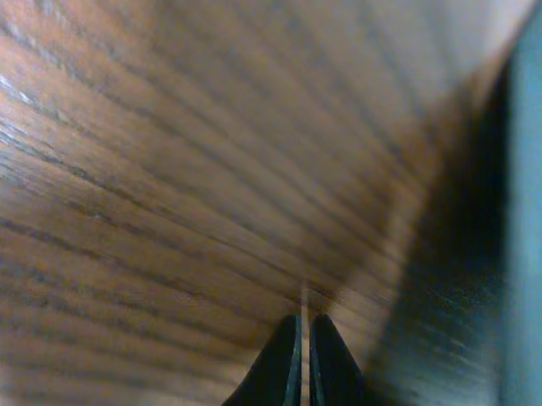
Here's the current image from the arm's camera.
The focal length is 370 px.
In camera coordinates, the surface at (466, 81) has a depth of 10.1 cm.
In camera coordinates, the surface at (89, 237) has a depth of 6.9 cm.
In camera coordinates, the surface at (484, 85) has a depth of 10.6 cm.
In camera coordinates, the surface at (332, 24) has a depth of 7.7 cm.
In camera coordinates, the surface at (232, 249) has a depth of 8.3 cm.
In camera coordinates, the surface at (349, 178) has a depth of 9.3 cm.
Seen from the camera, the surface at (442, 308) lies at a depth of 13.6 cm.
In the real scene, the surface at (332, 24) and the surface at (89, 237) are separated by 6.4 cm, point to point.
